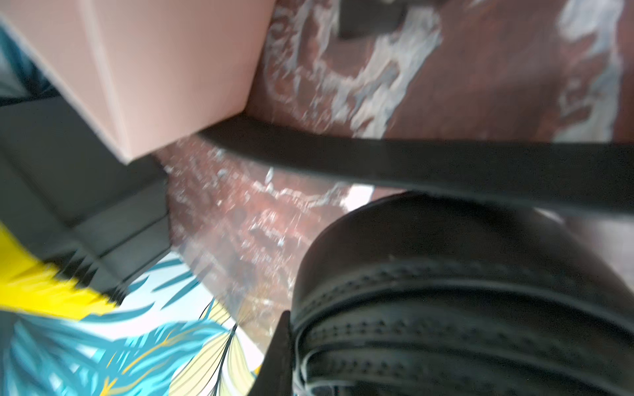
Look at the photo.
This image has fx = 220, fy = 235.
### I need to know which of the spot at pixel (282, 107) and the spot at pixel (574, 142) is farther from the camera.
spot at pixel (282, 107)

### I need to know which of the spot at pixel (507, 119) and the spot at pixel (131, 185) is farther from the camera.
spot at pixel (131, 185)

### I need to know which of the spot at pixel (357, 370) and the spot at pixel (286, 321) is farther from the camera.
spot at pixel (286, 321)

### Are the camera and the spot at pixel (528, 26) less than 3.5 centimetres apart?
no

